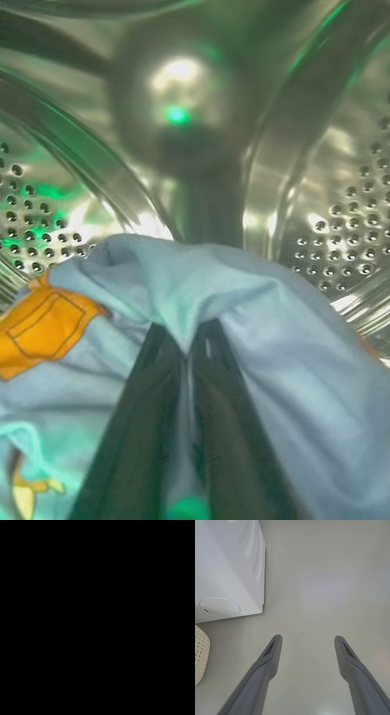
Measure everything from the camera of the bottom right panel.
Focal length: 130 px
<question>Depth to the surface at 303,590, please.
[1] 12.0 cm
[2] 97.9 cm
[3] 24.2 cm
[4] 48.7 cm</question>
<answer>[4] 48.7 cm</answer>
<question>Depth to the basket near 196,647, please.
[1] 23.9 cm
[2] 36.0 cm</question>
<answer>[2] 36.0 cm</answer>
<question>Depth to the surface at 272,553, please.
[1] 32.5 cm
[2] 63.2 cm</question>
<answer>[2] 63.2 cm</answer>
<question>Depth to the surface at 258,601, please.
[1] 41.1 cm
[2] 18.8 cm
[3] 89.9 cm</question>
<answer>[1] 41.1 cm</answer>
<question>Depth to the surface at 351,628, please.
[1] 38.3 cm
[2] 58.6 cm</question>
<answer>[1] 38.3 cm</answer>
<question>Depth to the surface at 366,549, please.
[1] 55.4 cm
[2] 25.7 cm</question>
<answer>[1] 55.4 cm</answer>
